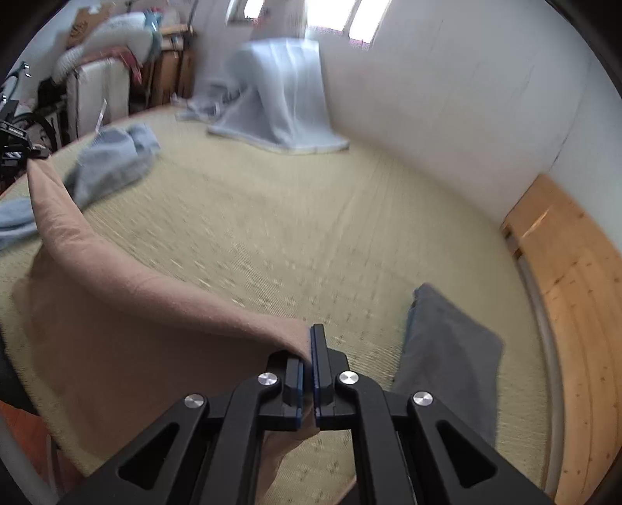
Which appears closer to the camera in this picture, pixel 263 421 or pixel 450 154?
pixel 263 421

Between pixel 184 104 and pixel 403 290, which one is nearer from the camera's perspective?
pixel 403 290

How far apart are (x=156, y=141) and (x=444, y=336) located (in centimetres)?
84.9

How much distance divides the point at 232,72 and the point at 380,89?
71.8cm

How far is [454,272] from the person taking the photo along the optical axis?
0.560 meters

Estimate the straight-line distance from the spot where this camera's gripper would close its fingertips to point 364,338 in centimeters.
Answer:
25.8

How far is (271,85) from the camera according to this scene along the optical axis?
0.717m

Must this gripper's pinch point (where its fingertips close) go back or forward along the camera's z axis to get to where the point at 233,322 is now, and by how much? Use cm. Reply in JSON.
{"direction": "back", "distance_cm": 3.0}

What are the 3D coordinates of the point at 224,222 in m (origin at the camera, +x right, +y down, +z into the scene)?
(-0.161, -0.088, 0.438)

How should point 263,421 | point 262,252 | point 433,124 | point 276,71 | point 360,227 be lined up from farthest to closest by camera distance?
1. point 433,124
2. point 276,71
3. point 360,227
4. point 262,252
5. point 263,421

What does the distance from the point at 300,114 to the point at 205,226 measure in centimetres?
70.8

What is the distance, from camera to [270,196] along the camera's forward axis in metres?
0.532

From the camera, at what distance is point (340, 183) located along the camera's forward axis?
2.219ft

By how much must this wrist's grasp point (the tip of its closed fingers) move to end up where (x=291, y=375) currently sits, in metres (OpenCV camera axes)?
(-0.007, 0.003, -0.047)

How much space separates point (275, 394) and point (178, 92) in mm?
1769

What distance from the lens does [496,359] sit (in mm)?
319

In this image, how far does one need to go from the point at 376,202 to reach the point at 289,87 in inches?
23.22

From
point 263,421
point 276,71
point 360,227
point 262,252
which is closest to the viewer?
point 263,421

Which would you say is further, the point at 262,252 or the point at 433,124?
the point at 433,124

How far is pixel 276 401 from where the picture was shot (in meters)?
0.073

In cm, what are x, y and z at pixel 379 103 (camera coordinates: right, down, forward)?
(35.9, -82.7, 94.8)

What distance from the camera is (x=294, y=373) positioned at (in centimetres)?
8.4

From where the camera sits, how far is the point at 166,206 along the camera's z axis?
0.420 metres

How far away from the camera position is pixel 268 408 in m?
0.068

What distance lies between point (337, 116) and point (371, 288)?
1.053 m

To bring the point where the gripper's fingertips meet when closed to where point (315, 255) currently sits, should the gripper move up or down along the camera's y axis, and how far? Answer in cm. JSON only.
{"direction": "up", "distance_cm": 5.9}

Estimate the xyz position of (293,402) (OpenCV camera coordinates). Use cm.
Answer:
(-0.5, 4.5, 7.1)
